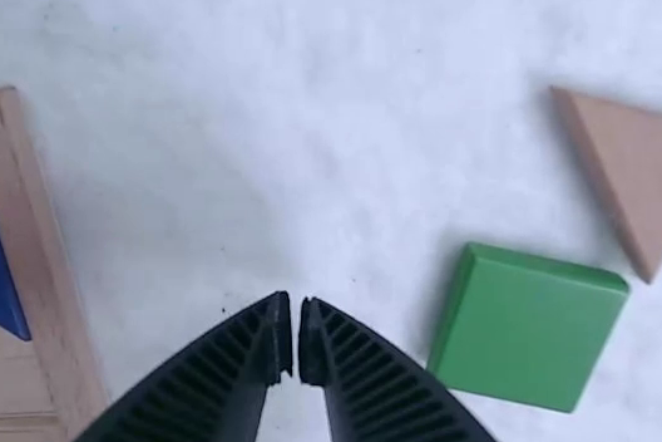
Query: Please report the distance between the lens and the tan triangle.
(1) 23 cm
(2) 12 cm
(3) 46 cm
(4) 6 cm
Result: 2
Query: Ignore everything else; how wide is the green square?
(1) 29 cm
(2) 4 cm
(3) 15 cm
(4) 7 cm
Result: 2
